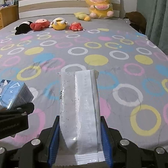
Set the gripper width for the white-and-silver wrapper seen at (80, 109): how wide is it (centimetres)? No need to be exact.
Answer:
4 centimetres.
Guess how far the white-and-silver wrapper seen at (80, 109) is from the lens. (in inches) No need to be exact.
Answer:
4 inches.
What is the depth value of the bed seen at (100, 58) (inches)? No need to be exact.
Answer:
22 inches.
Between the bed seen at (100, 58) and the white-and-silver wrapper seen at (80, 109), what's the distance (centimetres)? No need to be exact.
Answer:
49 centimetres.
